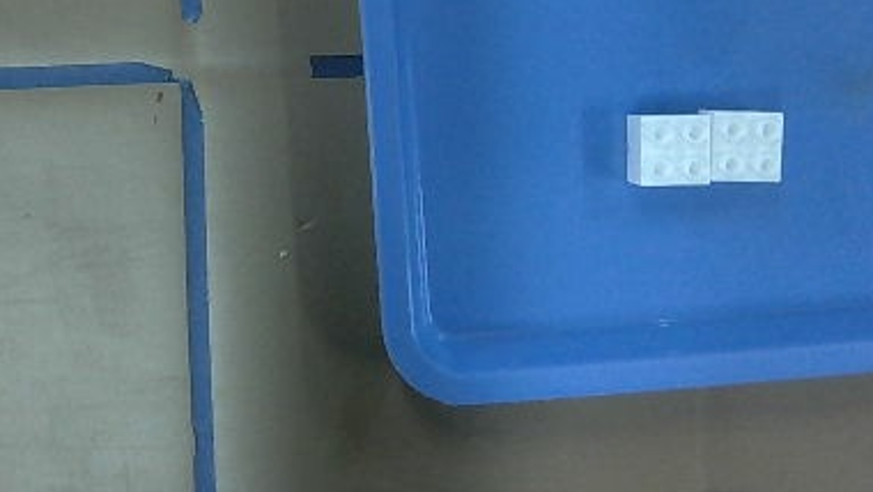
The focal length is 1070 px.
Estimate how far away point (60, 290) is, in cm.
50.4
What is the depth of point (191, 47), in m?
0.499
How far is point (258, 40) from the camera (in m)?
0.500
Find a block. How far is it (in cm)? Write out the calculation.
Position in the image: (667, 145)
Opposite edges: (628, 150), (708, 150)
Size in pixels = 708 − 628 = 80 px
True size ≈ 3.6 cm
Depth = focal length × true size / size in pixels = 1070 × 3.6 / 80 = 48.1 cm
